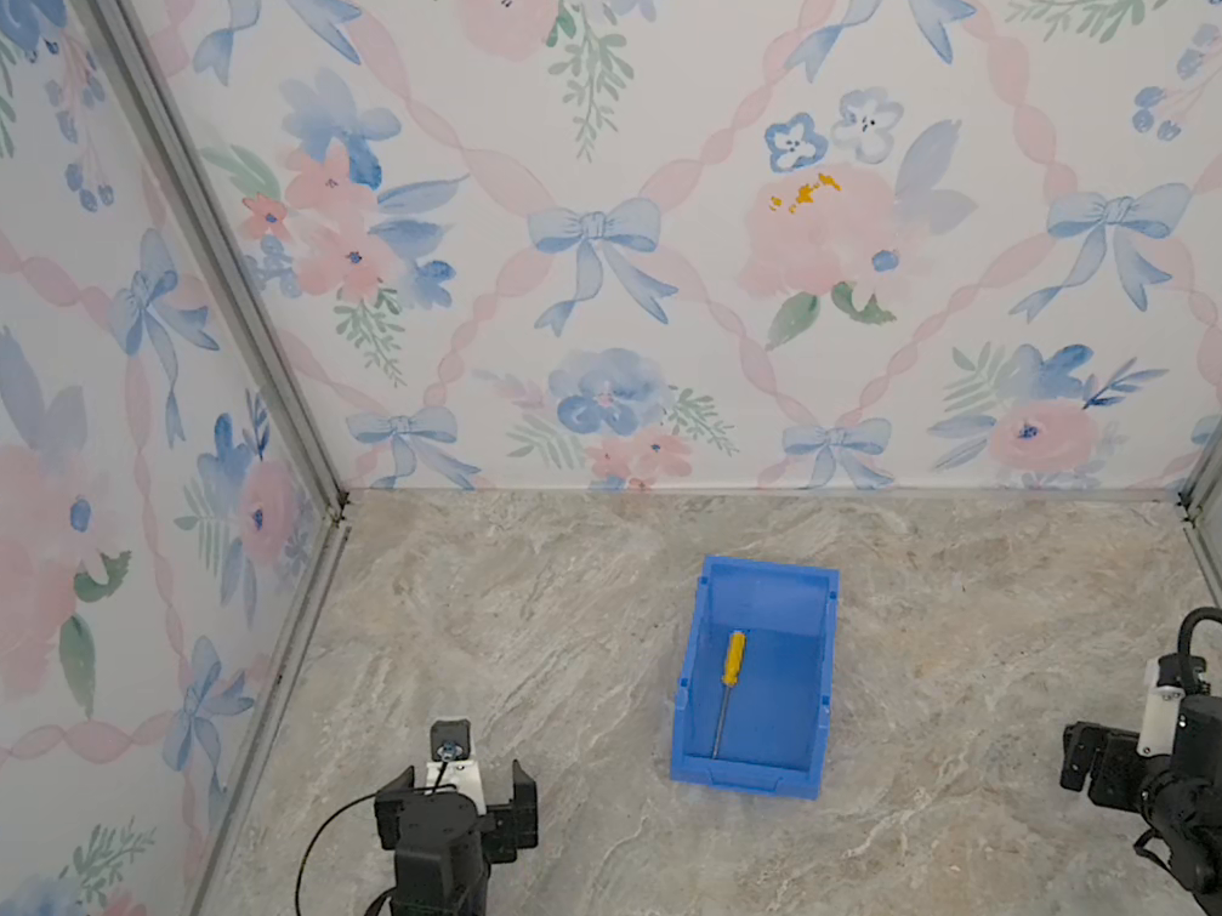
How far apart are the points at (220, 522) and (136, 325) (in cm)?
23.4
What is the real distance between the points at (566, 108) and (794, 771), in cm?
68.7
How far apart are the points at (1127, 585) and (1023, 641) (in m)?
0.170
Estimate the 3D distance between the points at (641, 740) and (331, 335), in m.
0.598
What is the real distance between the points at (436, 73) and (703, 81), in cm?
25.1
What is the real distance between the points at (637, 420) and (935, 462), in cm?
40.4
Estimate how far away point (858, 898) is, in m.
0.887
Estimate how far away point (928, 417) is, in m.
1.173
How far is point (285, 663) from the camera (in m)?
1.113
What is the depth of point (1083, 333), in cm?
107.1
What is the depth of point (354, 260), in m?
0.995
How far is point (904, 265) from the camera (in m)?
1.006
